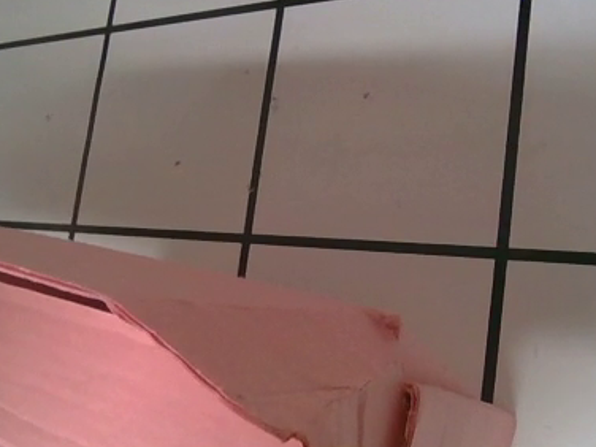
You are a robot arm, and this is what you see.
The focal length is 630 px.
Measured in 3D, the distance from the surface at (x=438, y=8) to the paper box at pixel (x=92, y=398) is 17.7cm.
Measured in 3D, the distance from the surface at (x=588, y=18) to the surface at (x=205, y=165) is 15.5cm.
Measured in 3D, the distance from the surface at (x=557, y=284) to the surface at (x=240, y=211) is 12.4cm.
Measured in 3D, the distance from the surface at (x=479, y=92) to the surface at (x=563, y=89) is 2.7cm.
